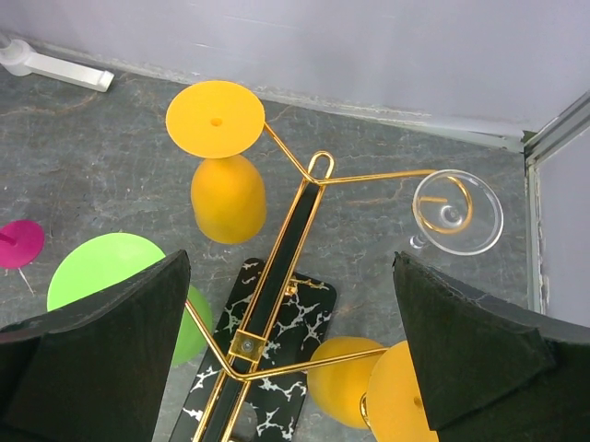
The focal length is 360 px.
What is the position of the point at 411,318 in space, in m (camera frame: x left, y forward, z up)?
(-0.041, 0.127, -0.034)

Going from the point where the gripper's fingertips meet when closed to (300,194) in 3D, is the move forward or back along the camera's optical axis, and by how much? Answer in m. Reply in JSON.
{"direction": "forward", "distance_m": 0.127}

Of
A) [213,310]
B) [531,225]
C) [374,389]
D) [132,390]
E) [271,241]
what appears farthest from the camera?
[531,225]

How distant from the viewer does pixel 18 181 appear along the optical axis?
0.564m

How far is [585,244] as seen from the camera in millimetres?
513

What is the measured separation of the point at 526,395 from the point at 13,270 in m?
0.635

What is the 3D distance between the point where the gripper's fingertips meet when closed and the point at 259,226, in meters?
0.262

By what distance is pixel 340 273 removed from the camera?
53.3cm

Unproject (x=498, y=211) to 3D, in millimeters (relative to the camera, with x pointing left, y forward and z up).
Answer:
(-157, 276, 8)

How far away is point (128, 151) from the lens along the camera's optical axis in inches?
23.27

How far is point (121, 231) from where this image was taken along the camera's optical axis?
54.1 centimetres

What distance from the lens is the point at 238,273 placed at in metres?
0.526

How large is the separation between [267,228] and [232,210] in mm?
198

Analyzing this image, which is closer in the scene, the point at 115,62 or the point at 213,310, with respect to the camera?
the point at 213,310

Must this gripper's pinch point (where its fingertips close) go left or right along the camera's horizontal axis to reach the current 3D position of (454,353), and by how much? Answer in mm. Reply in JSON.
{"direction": "right", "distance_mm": 44}

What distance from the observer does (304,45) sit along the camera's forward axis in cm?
52.8

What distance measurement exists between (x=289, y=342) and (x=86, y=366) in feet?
1.390

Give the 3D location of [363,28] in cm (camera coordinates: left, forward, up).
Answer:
(-9.4, 48.6, 26.4)

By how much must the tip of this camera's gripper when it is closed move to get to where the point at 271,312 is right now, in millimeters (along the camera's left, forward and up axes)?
(14, 91, -44)

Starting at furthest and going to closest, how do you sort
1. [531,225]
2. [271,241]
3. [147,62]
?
[147,62], [531,225], [271,241]

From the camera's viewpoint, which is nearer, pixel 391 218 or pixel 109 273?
pixel 109 273

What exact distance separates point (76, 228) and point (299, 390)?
0.403 m

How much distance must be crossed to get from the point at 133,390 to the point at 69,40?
28.75 inches

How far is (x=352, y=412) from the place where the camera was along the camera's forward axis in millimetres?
279

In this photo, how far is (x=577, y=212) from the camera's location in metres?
0.541

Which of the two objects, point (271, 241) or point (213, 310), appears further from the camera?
point (271, 241)

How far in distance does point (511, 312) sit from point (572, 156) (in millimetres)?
642
